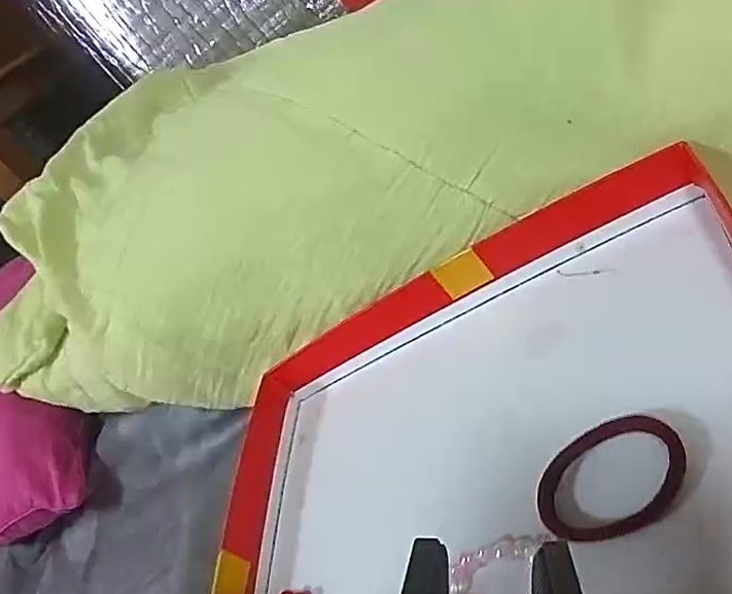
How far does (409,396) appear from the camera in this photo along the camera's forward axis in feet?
1.003

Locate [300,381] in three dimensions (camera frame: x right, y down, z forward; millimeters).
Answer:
(-39, 49, 372)

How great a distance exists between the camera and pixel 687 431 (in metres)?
0.184

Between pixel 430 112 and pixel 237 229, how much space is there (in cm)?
11.9

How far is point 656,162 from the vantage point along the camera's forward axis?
0.249 meters

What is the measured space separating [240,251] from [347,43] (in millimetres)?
127

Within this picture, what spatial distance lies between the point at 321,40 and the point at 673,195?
0.219 metres

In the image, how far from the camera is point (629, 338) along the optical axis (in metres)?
0.229

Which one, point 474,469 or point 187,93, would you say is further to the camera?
point 187,93

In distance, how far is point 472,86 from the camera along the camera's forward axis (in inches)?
10.97

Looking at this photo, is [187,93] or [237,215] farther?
[187,93]

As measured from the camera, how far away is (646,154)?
25.2 cm

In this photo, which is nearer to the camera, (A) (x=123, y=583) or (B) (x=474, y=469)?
(B) (x=474, y=469)

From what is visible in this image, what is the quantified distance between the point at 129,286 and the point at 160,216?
4.8 centimetres

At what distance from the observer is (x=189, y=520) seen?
0.403 metres

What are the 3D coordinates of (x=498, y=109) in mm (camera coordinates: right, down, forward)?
(57, -86, 275)

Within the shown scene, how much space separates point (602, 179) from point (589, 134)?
0.84 inches

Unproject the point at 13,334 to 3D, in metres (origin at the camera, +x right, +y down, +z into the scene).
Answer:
(-0.297, 0.019, 0.472)

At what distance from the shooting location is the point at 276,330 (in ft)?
1.182

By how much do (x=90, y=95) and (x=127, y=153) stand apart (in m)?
0.610

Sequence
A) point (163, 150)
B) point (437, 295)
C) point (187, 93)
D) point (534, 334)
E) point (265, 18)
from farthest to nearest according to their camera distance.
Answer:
point (265, 18) → point (187, 93) → point (163, 150) → point (437, 295) → point (534, 334)

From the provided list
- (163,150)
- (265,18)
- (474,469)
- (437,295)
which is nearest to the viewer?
(474,469)

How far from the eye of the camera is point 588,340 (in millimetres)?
244
